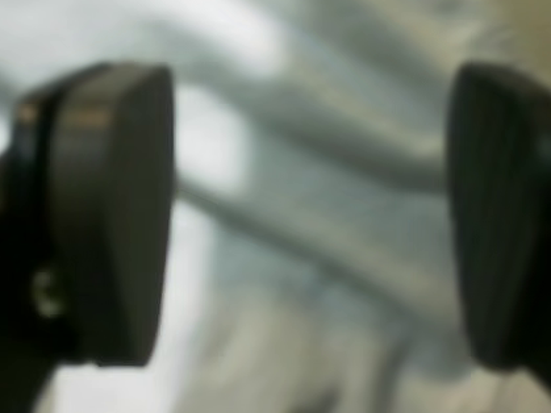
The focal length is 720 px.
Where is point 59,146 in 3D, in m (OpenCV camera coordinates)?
(-0.025, -0.007, 0.085)

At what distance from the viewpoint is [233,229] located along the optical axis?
0.241 meters

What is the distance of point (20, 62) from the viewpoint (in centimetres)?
24.1

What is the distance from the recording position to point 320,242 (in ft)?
0.789

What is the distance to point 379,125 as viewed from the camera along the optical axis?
9.61 inches

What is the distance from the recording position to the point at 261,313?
0.237 m

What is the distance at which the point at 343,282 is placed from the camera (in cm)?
23.8

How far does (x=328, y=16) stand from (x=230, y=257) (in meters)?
0.088

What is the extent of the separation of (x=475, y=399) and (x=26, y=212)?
18.2 centimetres

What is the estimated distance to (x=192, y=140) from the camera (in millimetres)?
246

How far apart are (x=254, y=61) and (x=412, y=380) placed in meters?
0.118

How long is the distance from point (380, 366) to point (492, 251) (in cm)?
14.3

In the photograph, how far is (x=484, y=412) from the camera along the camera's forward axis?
230mm

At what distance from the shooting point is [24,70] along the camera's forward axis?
0.791 ft

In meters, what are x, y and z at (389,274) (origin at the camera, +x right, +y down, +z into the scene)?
(0.038, 0.022, 0.238)

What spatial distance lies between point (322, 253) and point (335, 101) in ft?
0.170

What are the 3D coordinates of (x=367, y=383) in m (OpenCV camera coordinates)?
(0.030, 0.056, 0.233)

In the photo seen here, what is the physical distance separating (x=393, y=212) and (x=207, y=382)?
0.082 m
